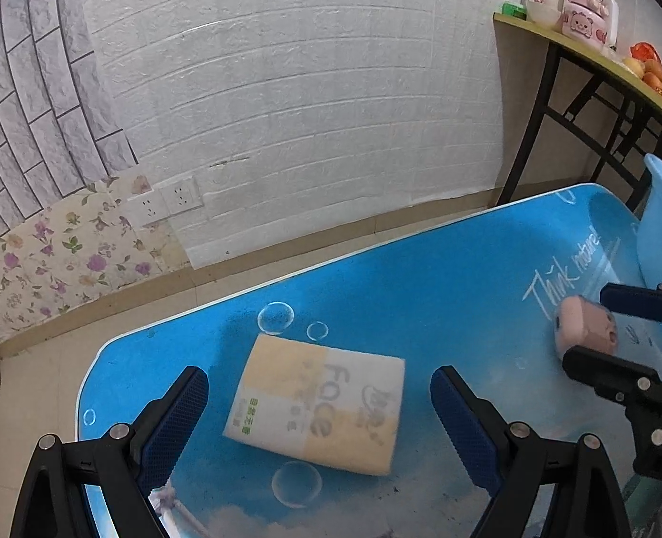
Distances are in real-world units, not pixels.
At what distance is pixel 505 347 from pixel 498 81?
0.87 metres

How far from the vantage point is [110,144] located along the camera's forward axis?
1.433ft

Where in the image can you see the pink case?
[583, 329]

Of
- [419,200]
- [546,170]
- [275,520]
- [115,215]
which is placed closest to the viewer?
[275,520]

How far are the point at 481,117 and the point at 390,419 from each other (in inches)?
36.14

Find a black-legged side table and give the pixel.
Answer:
(572,45)

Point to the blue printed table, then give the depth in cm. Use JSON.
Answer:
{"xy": [416, 287], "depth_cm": 15.7}

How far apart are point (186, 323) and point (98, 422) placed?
0.08 metres

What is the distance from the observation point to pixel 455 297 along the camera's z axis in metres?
0.15

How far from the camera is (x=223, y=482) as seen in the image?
0.310 feet

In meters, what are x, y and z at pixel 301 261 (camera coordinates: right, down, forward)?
(-0.091, -0.023, 0.885)

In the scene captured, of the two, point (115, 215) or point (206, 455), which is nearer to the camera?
point (206, 455)

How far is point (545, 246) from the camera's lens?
0.584 feet

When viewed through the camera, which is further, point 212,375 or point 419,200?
point 419,200

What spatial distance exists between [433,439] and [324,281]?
0.10 m

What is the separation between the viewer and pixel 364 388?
0.10 m

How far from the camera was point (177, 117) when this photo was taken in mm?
470

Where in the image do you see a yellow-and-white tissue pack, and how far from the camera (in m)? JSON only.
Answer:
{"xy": [320, 407], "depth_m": 0.097}

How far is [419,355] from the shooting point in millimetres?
132

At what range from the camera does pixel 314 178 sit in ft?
2.35

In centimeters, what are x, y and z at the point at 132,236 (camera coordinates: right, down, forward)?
(-50.5, -9.0, 62.3)
